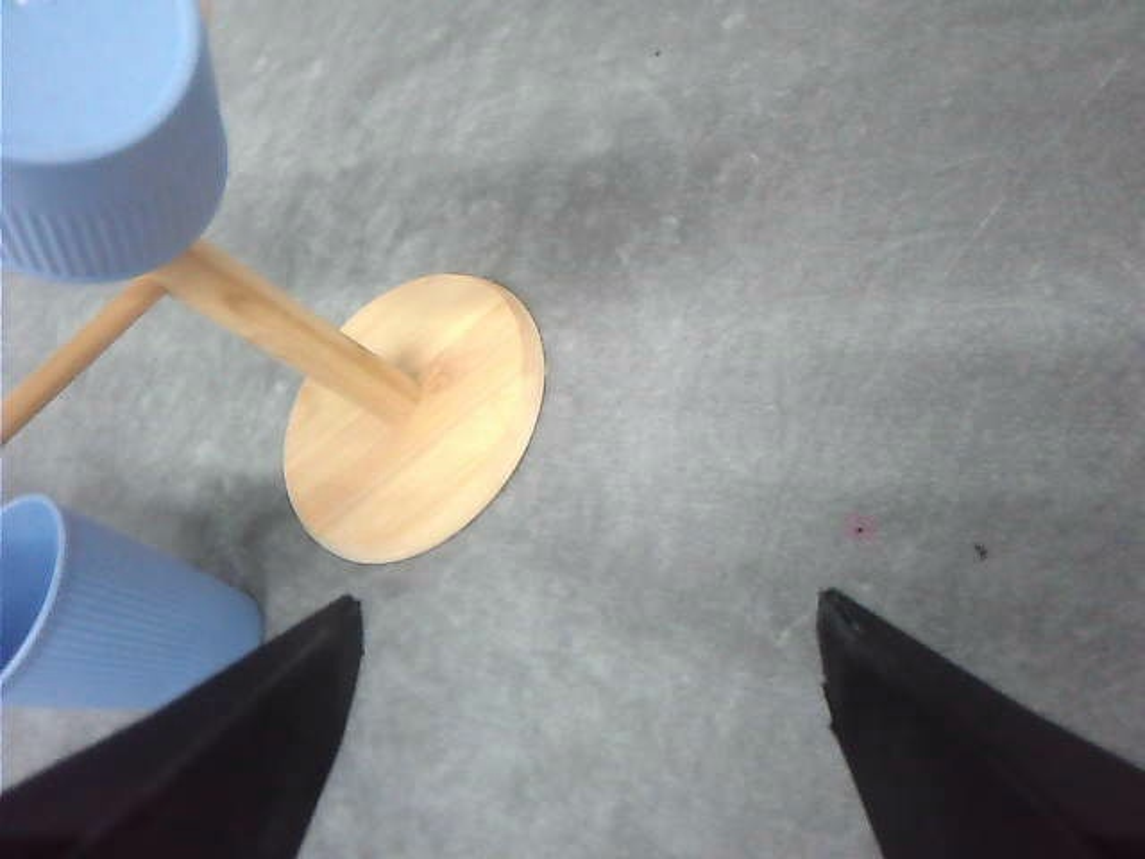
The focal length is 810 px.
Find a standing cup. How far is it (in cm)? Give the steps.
Pixel: (110, 616)
Endpoints: (132, 539), (132, 711)
Span in pixels = 711 − 539 = 172 px
Real span ≈ 7.2 cm
Depth = focal length × real span ÷ span in pixels = 810 × 7.2 ÷ 172 = 33.9 cm
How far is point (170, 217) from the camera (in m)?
0.221
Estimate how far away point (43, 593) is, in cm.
34.8
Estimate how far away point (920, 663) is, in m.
0.100
